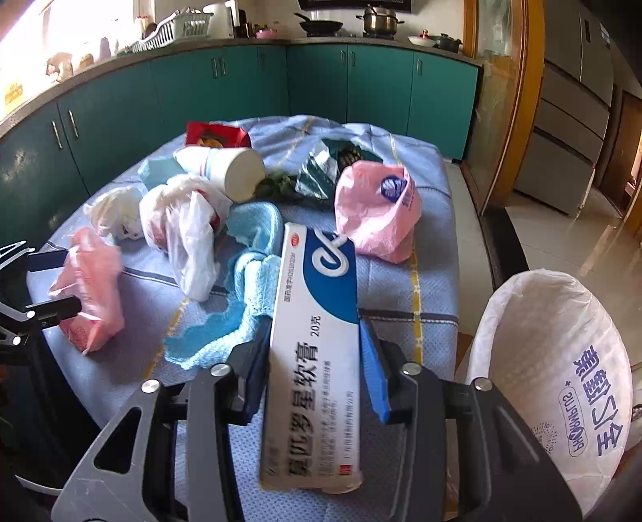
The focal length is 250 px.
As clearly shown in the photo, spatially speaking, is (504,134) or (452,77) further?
(452,77)

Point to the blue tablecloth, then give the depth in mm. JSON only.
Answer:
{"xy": [401, 289], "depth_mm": 164}

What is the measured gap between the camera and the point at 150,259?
186 mm

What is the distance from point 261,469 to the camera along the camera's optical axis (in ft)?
0.208

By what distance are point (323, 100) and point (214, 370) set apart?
1.783m

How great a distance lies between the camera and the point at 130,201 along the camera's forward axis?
19.8cm

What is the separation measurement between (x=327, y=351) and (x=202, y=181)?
0.152 m

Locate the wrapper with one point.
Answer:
[96, 289]

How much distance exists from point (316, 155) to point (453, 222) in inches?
5.76

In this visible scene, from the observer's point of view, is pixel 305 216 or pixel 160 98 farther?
pixel 160 98

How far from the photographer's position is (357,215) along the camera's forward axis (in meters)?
0.174

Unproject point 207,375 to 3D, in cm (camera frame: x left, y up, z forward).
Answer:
(3.6, -3.8, 6.9)

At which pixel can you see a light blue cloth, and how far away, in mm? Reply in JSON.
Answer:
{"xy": [249, 261], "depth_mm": 140}

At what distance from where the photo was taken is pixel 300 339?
0.101 m

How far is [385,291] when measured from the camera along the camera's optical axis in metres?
0.163

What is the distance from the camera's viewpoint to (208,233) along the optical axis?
0.487 feet

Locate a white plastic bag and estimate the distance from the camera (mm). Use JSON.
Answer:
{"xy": [189, 233], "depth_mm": 147}

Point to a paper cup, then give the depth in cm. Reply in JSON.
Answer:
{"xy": [237, 169], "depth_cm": 20.7}

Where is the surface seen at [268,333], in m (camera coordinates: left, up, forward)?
(0.022, -0.032, 0.102)

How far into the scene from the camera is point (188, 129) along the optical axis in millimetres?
224

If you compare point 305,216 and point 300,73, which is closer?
point 305,216

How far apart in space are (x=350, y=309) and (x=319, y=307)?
0.015 m

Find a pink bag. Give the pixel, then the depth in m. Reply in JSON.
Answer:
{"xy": [377, 209], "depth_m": 0.164}
